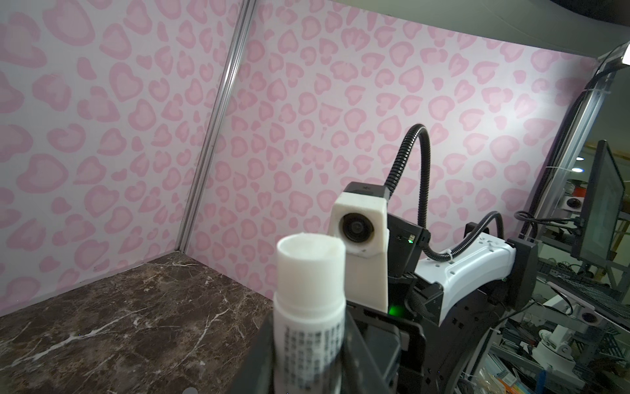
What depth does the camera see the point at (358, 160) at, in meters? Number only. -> 0.731
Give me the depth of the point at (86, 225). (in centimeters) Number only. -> 51.9
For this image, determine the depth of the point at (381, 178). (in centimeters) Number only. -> 71.8
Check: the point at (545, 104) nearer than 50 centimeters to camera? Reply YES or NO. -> NO.
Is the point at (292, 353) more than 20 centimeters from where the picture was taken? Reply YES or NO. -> NO.
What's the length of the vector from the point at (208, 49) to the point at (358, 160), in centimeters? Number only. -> 57.1
